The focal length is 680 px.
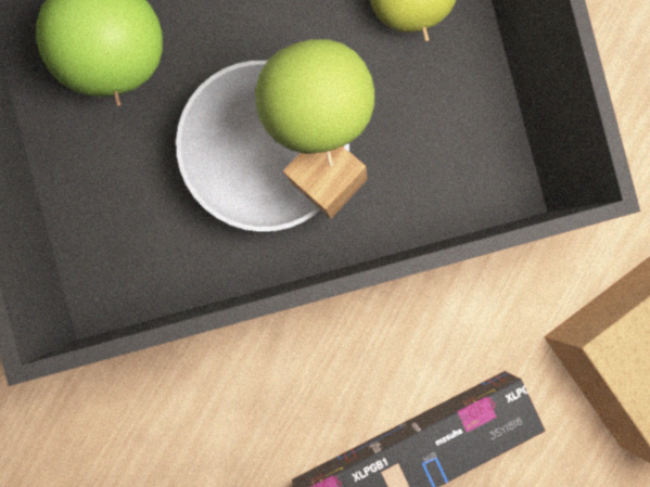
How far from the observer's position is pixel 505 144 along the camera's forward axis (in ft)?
1.785

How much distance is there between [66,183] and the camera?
0.513m

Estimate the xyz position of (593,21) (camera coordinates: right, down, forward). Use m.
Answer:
(0.222, -0.184, 0.555)

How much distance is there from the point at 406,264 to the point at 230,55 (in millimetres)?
228

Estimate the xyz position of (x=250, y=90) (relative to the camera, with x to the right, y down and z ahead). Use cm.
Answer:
(-5.6, -11.5, 51.2)

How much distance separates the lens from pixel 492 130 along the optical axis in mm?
543

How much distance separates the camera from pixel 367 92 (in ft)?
1.327

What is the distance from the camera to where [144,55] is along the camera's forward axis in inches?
18.14

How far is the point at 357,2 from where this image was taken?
1.756ft

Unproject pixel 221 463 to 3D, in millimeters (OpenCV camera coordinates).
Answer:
(-79, 169, 523)

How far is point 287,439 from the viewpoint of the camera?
0.528 m

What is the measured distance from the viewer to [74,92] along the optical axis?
0.515 m

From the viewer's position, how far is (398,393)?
1.760 feet

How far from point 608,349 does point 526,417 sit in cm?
7.9

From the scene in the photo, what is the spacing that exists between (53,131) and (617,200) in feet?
1.328
